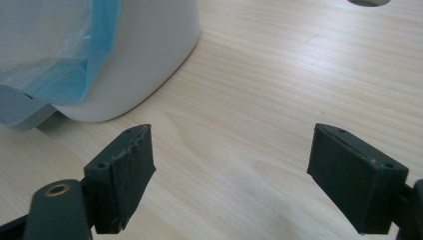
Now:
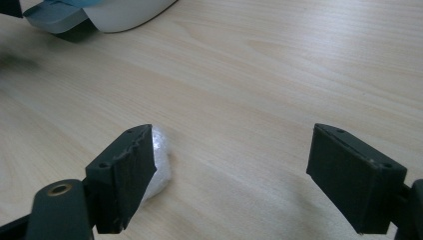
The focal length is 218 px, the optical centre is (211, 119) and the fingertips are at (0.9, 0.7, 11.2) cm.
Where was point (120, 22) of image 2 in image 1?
[95, 117]
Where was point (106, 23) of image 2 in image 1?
[81, 117]
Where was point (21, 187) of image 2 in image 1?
out of view
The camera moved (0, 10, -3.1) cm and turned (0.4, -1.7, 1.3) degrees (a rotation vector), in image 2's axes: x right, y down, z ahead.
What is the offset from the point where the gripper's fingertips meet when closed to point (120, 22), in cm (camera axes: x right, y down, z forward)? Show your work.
In image 1: (95, 117)
Lens distortion: small
Without the rotation = (95, 117) rotated by (-0.4, 1.7, -1.3) degrees = (103, 121)
Parallax in y = 121 − 22 = 99 px
Pixels from centre = 121 − 119 = 2 px
Depth = (focal length × move down − pixels from centre × move ahead) / parallax = (218 × 10 − 2 × (-3.1)) / 99 = (2180 − (-6.2)) / 99 = 2186.2 / 99 = 22.1 cm
Right of the camera ≈ -9.3 cm
Down from the camera ≈ -10.0 cm
Offset = (right, down, depth) − fingertips = (-9.3, -10.0, 22.1) − (0.9, 0.7, 11.2) = (-10.2, -10.7, 10.9) cm
Would the fingertips close on that exact spot? no
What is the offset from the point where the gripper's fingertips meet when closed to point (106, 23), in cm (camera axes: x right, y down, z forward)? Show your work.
In image 1: (81, 117)
Lens distortion: small
Without the rotation = (81, 117) rotated by (-0.4, 1.7, -1.3) degrees = (90, 121)
Parallax in y = 121 − 23 = 98 px
Pixels from centre = 121 − 119 = 2 px
Depth = (focal length × move down − pixels from centre × move ahead) / parallax = (218 × 10 − 2 × (-3.1)) / 98 = (2180 − (-6.2)) / 98 = 2186.2 / 98 = 22.3 cm
Right of the camera ≈ -10.9 cm
Down from the camera ≈ -9.9 cm
Offset = (right, down, depth) − fingertips = (-10.9, -9.9, 22.3) − (0.9, 0.7, 11.2) = (-11.8, -10.6, 11.1) cm
Would the fingertips close on that exact spot? no
